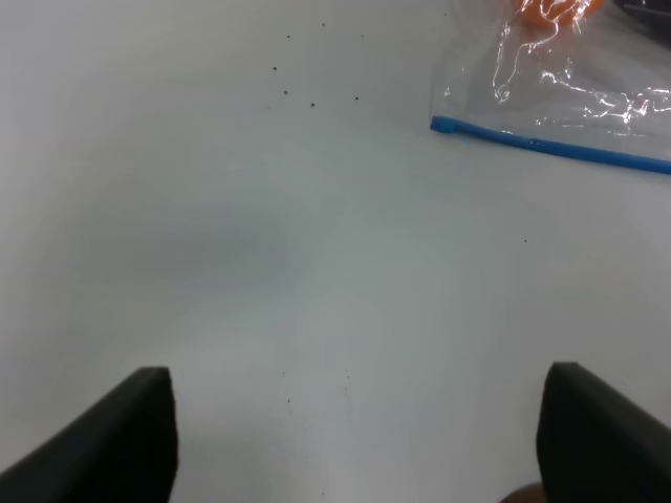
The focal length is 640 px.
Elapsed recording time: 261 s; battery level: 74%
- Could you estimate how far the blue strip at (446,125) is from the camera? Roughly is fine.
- About 28cm
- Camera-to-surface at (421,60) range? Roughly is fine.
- About 29cm
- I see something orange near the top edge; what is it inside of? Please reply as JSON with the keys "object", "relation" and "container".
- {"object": "orange item", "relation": "in", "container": "clear plastic bag"}
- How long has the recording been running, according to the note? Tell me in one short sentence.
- The recording has been running for 261 seconds.
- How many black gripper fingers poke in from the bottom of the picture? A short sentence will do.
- There are two black gripper fingers.
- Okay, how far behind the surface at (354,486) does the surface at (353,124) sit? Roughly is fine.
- About 4cm
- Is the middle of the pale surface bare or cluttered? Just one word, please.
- Bare
